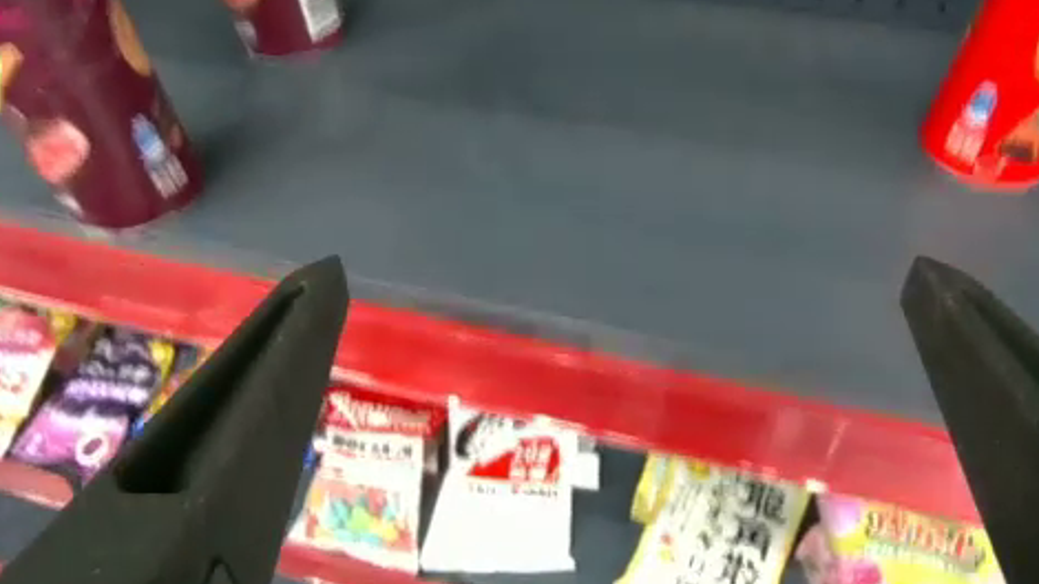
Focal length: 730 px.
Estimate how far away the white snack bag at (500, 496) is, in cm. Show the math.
Physical span: about 12.2 cm
Edges: (443, 486), (571, 510)
Span in pixels = sqrt((571 - 443)^2 + (510 - 486)^2) = 130 px
Distance from the camera = focal length * physical span / span in pixels = 730 * 12.2 / 130 = 68.5 cm
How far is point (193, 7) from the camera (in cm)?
49.9
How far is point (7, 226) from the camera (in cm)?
35.2
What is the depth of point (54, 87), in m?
0.28
